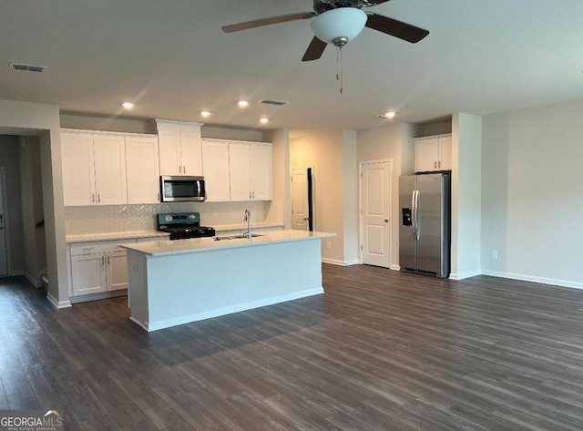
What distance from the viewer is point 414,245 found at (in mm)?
7031

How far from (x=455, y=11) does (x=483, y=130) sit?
4.43 meters

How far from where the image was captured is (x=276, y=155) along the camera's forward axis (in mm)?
7605

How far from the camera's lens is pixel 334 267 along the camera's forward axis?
784 centimetres

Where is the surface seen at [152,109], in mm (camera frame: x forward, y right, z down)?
(5613, -1895, -1442)

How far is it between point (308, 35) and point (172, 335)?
311 cm

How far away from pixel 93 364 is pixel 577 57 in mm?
5081

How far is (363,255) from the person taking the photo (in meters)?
8.09

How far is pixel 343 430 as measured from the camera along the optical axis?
7.98 ft

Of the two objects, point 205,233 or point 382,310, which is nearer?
point 382,310

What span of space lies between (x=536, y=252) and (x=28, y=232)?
8.38 m

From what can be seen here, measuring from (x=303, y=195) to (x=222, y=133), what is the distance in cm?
227

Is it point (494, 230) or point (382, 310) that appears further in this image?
point (494, 230)

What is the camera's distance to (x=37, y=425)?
2.71m

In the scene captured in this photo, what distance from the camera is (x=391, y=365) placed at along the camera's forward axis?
3.33 meters

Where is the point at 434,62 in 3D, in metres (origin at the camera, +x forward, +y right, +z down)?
(3.80, 1.33, -1.42)

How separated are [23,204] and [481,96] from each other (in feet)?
25.6

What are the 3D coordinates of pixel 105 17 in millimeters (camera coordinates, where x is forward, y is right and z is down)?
(2715, -1229, -1304)

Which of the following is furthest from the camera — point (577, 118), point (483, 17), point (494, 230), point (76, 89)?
point (494, 230)

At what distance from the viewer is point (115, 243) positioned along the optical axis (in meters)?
5.77

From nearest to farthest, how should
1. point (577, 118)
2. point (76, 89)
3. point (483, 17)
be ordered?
point (483, 17) → point (76, 89) → point (577, 118)

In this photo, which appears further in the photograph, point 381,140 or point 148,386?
point 381,140

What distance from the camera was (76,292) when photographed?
18.0 ft
